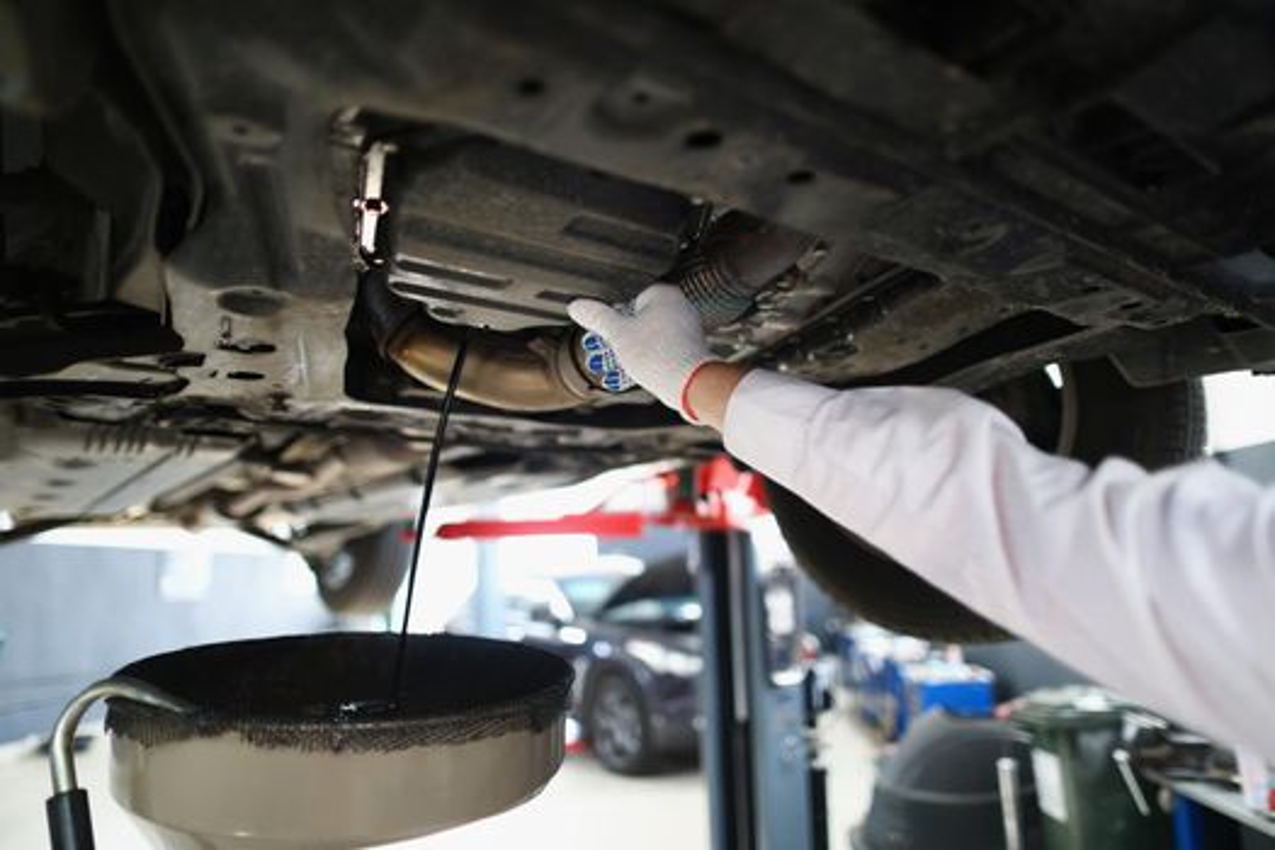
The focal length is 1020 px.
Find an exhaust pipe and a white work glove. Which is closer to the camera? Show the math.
Exhaust pipe: pixel (562, 350), depth: about 103.7 cm
White work glove: pixel (652, 341), depth: about 87.4 cm
Comparison: 87.4 < 103.7
Closer to the camera: white work glove
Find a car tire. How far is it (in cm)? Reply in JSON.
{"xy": [1045, 423], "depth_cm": 131.3}
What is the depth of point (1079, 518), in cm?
64.7
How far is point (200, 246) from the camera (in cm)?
75.1
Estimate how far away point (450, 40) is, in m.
0.570
